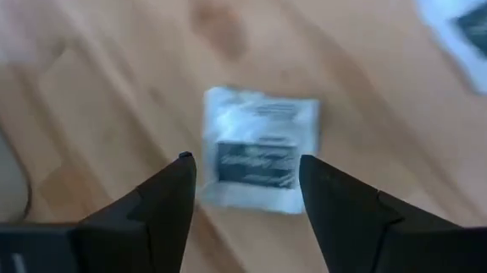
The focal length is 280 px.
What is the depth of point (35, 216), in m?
0.173
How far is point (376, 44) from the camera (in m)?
0.111
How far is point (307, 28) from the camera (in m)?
0.118
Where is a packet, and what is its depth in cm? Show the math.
Pixel: (259, 133)
Endpoints: (251, 207), (264, 94)
Span in pixels = sqrt((264 - 251)^2 + (207 - 94)^2) = 114 px
True span ≈ 5.3 cm
Depth = focal length * true span / span in pixels = 280 * 5.3 / 114 = 13.0 cm
